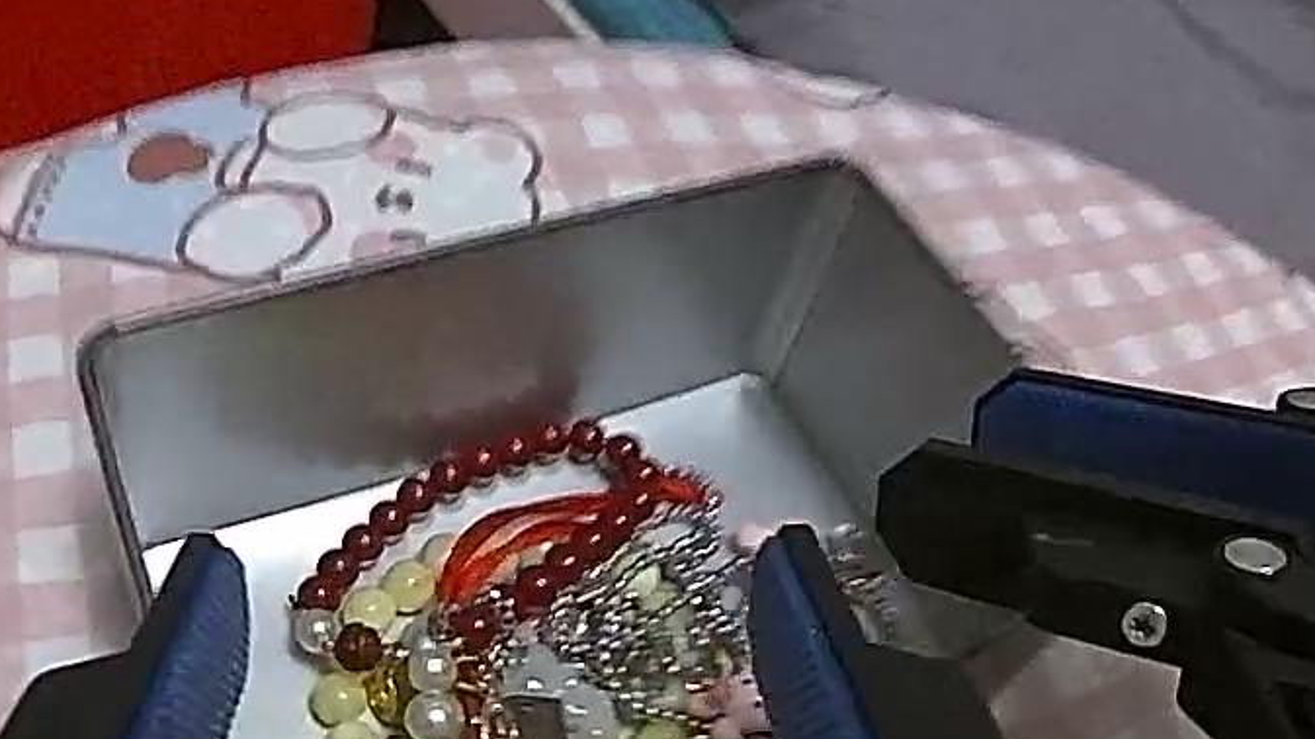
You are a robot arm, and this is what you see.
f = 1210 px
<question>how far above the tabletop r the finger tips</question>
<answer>Roughly 83 millimeters</answer>
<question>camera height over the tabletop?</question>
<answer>Roughly 200 millimeters</answer>
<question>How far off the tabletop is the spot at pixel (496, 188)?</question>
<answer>Roughly 0 millimeters</answer>
